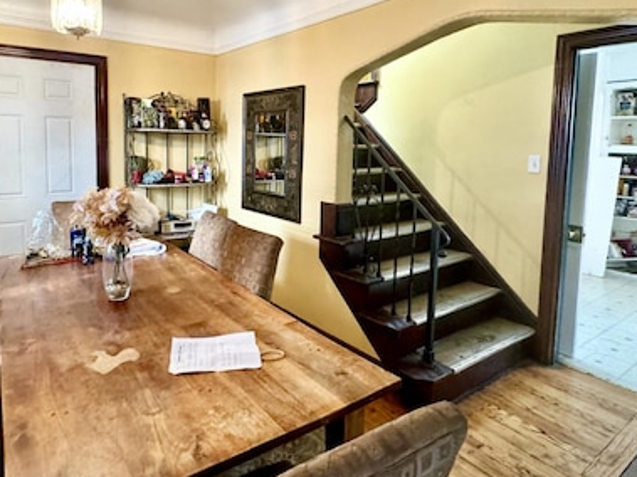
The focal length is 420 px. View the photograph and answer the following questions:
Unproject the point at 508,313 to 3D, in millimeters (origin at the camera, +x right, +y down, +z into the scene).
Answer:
(1311, 486, 3247)

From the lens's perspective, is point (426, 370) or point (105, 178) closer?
point (426, 370)

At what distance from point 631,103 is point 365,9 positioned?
13.6 feet

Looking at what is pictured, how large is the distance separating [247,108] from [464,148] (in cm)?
178

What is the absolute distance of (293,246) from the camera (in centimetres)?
321

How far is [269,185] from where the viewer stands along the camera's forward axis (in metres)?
3.35

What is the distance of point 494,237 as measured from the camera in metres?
3.26

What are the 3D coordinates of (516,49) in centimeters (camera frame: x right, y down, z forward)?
(136, -134, 291)

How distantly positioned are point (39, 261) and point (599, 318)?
168 inches

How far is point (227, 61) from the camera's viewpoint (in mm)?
3599

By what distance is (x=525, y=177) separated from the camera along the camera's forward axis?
297cm

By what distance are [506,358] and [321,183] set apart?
1.58 metres

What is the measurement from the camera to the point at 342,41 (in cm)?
260

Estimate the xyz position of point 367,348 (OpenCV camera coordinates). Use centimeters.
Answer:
(27, 65, 277)

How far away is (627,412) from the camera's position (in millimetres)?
2610

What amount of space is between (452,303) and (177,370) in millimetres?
2152

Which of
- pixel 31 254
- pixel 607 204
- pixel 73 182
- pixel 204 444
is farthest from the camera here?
pixel 607 204

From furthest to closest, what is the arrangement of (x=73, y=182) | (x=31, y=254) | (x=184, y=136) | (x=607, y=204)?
(x=607, y=204), (x=184, y=136), (x=73, y=182), (x=31, y=254)

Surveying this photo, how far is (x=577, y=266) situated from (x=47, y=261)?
10.6 feet

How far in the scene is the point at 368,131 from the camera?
3.81 meters

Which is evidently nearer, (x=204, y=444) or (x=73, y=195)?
(x=204, y=444)

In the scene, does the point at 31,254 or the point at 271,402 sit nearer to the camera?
the point at 271,402

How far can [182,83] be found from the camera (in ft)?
11.8
